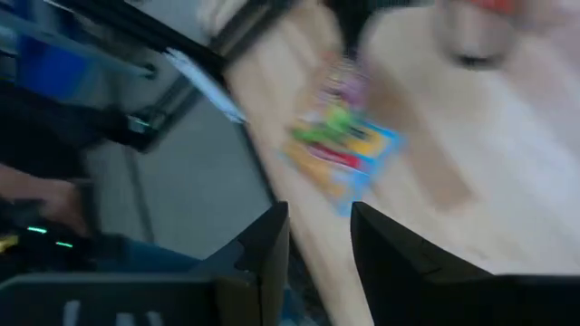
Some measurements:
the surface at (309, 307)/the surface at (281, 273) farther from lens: The surface at (309, 307).
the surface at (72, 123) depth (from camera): 20.3 inches.
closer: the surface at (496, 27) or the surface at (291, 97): The surface at (496, 27).
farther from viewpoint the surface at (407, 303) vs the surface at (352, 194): The surface at (352, 194).
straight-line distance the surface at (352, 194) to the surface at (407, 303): 12.8 inches.
